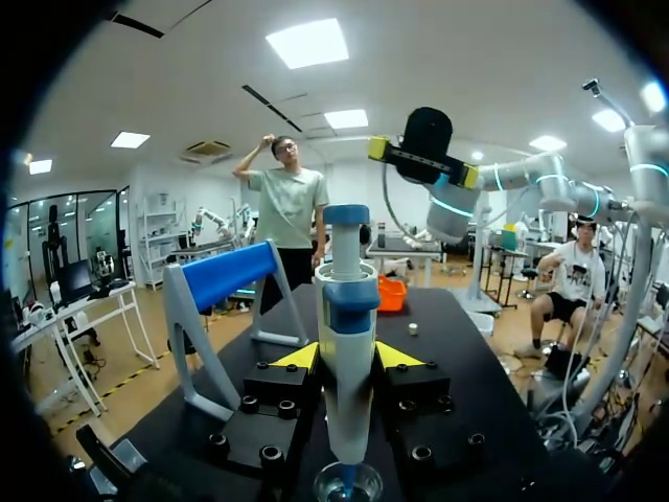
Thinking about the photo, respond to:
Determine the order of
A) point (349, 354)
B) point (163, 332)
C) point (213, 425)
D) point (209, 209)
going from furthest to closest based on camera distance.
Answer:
point (209, 209), point (163, 332), point (213, 425), point (349, 354)

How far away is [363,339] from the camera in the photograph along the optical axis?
0.088 meters

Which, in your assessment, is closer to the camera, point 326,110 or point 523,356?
point 523,356

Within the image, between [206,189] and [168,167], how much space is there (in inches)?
53.71

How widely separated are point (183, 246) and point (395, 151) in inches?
209.02

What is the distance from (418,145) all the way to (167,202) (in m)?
5.170

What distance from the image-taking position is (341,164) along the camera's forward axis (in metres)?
5.350

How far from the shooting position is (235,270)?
0.355m

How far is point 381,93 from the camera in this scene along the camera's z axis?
2.151 m

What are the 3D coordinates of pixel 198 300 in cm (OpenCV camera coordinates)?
(-20.7, 5.4, 25.8)

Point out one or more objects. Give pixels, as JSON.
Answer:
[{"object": "beaker", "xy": [349, 483]}, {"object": "pipette", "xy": [345, 313]}]

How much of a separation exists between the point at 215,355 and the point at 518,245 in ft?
15.160

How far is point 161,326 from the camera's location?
72.99 inches

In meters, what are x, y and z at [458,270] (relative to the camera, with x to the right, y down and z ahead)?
(2.329, 0.177, 4.184)

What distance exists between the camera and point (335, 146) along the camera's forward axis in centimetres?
413.0

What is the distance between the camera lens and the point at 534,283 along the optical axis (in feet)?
9.817

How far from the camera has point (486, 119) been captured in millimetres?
2346

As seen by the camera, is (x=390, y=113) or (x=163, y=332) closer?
(x=163, y=332)
